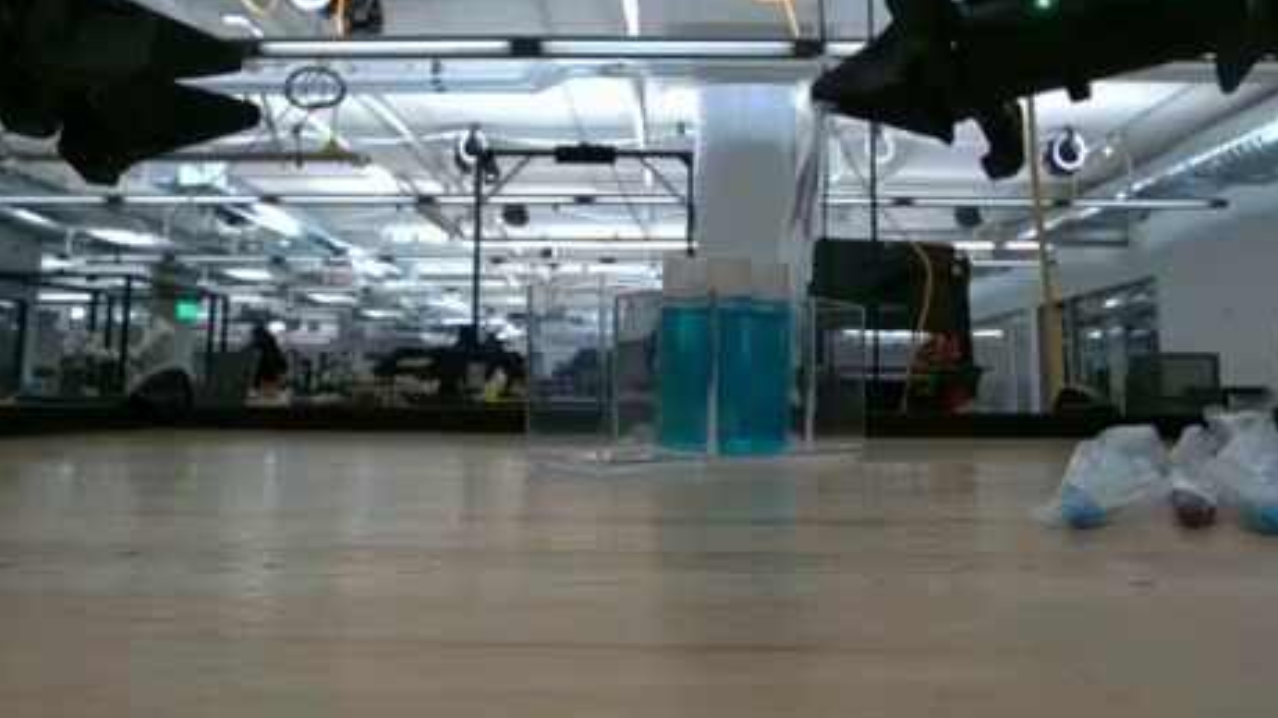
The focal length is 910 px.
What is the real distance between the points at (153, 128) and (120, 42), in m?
0.08
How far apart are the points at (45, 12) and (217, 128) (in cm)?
10.3
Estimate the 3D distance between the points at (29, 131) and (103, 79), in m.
0.08
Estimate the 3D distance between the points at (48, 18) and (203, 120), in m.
0.10
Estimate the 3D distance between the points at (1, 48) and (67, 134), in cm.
11.1
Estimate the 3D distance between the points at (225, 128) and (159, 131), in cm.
3.1
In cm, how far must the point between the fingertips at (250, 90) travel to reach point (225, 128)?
3.3
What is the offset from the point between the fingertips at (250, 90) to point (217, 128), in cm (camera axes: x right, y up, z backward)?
-2.6, -1.5, -2.0
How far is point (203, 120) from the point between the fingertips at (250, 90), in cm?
4.0
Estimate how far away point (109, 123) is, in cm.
44.7
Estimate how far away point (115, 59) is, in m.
0.37
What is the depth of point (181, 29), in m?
0.39
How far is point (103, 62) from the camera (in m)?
0.37
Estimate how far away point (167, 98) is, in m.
0.45
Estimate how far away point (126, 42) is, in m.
0.38
